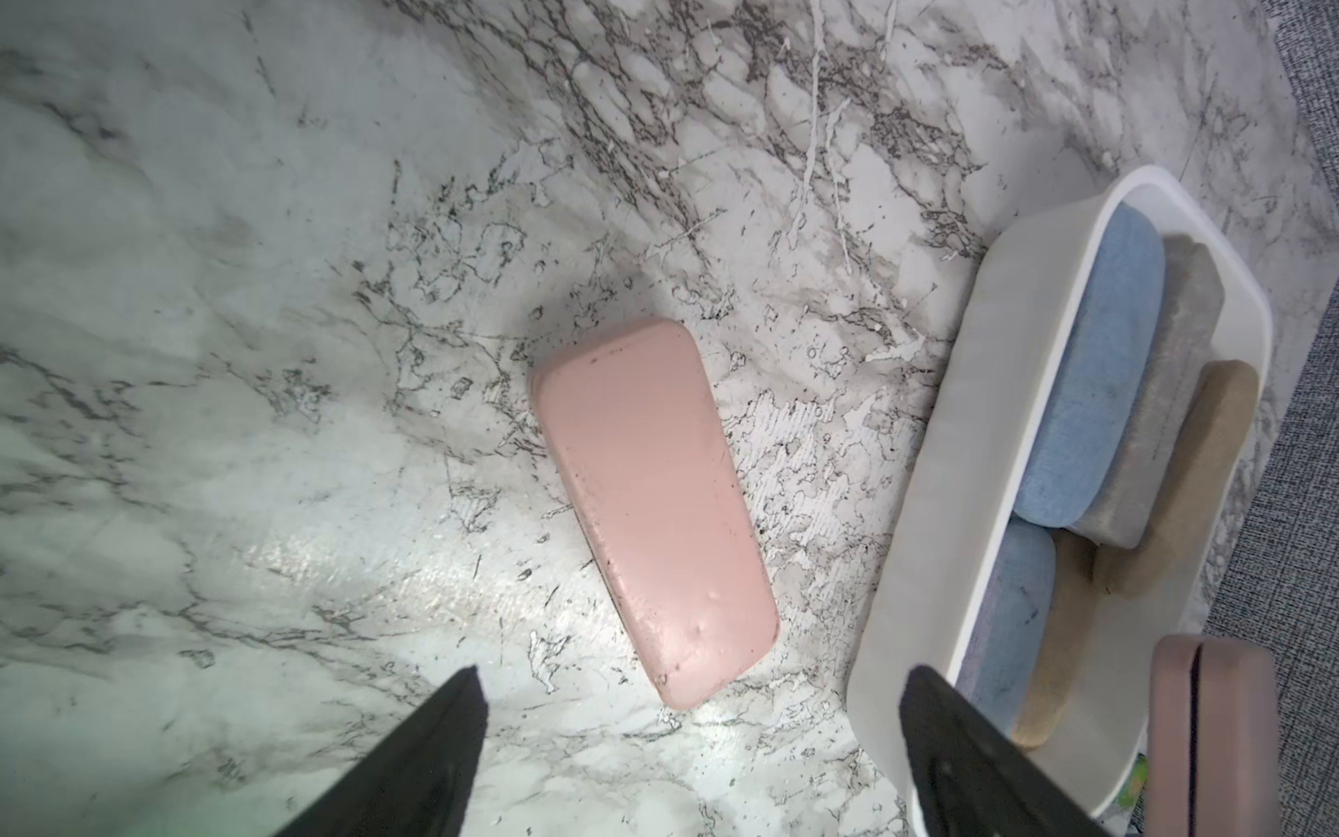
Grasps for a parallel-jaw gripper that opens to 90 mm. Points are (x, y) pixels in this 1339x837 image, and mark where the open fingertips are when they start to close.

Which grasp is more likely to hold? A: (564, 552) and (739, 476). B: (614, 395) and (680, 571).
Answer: A

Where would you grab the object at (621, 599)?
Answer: [[568, 563], [738, 467]]

